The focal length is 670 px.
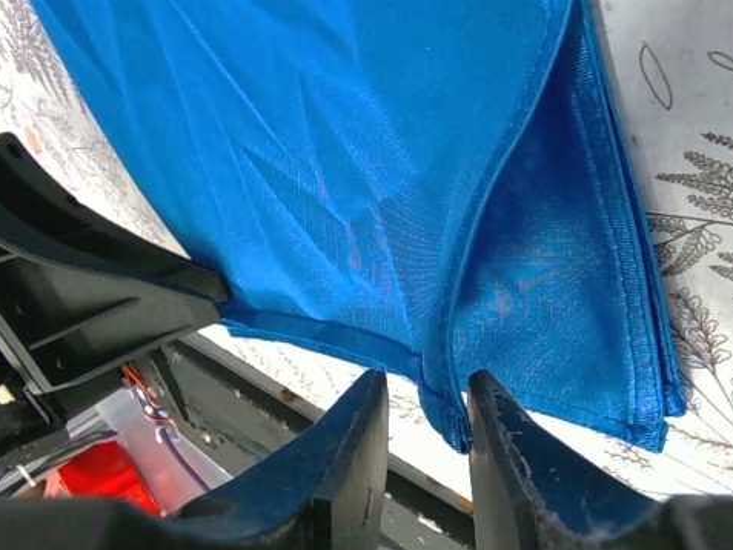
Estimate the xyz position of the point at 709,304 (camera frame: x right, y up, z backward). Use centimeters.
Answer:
(7.4, -0.6, -13.7)

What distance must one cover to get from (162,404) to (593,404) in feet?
1.497

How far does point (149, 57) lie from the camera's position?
0.255 meters

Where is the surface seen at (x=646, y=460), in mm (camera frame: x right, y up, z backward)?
(77, -51, -174)

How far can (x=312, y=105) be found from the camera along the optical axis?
0.202 metres

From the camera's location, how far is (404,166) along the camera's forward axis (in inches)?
7.27

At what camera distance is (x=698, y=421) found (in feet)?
0.506

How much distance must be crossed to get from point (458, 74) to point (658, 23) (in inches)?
1.94

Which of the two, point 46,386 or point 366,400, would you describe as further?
point 46,386

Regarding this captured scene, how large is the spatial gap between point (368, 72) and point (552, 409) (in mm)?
103

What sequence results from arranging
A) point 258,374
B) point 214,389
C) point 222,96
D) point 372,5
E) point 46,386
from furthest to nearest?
point 214,389, point 258,374, point 46,386, point 222,96, point 372,5

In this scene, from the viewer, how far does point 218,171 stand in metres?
0.264

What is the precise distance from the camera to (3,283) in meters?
0.285

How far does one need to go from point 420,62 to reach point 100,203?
312mm

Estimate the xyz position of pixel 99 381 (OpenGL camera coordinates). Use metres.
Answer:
(-0.209, -0.085, -0.541)

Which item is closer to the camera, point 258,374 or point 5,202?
point 5,202

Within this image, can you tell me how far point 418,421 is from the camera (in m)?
0.260

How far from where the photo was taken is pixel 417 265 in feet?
0.659

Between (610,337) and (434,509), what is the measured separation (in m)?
0.169

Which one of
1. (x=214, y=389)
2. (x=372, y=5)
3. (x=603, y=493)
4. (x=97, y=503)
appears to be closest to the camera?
(x=97, y=503)

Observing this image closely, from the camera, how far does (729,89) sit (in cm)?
11.3

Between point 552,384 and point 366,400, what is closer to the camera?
point 366,400
